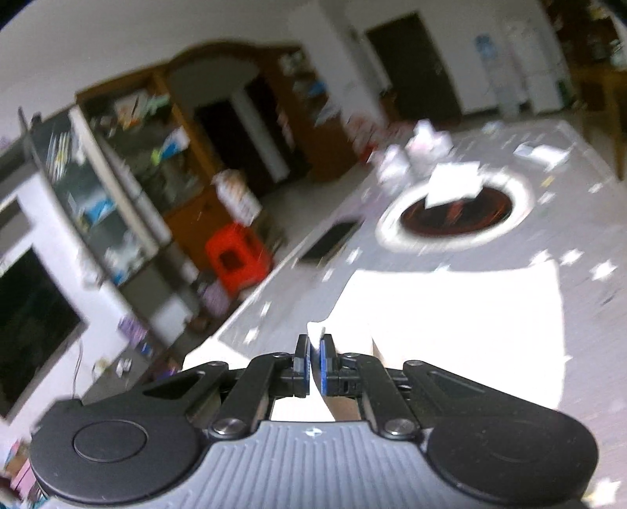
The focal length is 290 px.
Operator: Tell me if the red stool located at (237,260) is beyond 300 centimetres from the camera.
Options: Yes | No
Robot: No
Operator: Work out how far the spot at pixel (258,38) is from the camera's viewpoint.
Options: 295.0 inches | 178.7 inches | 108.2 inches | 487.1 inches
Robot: 108.2 inches
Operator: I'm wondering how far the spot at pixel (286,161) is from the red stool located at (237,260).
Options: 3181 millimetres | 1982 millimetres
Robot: 3181 millimetres
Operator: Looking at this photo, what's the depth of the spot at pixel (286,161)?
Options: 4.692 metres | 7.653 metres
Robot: 4.692 metres
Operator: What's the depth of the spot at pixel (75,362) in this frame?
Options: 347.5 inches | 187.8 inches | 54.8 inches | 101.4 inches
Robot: 54.8 inches
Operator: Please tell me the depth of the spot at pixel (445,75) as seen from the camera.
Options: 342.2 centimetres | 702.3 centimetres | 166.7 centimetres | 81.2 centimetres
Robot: 342.2 centimetres
